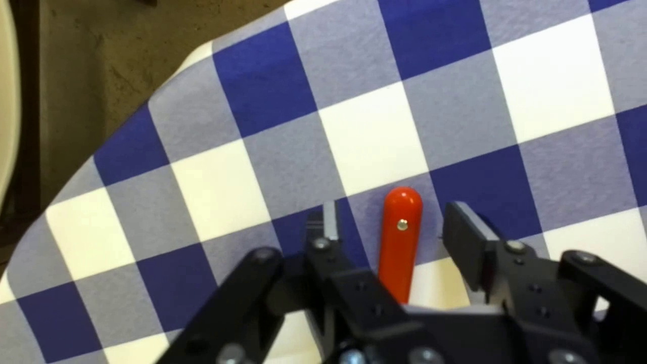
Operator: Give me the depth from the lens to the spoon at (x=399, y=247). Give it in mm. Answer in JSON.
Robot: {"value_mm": 169}
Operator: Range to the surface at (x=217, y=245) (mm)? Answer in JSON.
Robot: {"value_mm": 194}
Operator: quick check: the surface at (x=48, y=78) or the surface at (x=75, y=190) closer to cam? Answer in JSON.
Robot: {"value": "surface at (x=75, y=190)"}
